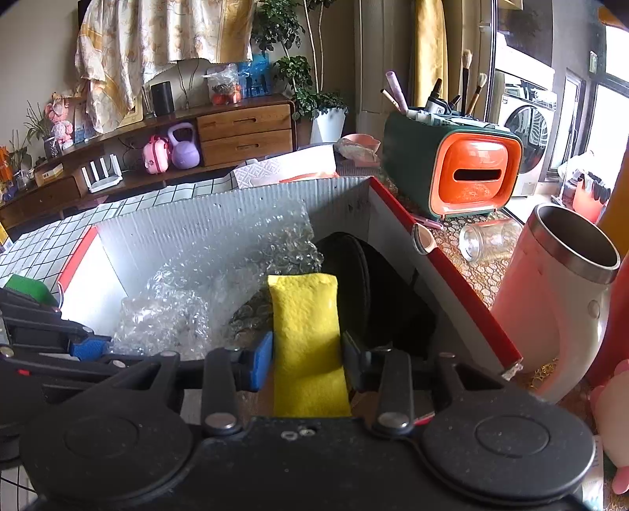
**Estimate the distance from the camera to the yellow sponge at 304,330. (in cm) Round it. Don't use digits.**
Fourteen centimetres

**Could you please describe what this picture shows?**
A black gripper holds a yellow object over an open box containing clear plastic wrapping, in a cluttered room with a wooden cabinet, plants, a mug and a washing machine in the background.

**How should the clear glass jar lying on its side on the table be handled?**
Gently, to avoid breakage or rolling.

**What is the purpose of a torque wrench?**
A torque wrench is used to tighten a fastener to a specified torque.

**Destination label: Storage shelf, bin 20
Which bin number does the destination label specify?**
The label specifies bin 20.

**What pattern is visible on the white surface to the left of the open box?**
It has a grid of dark lines on a white background.

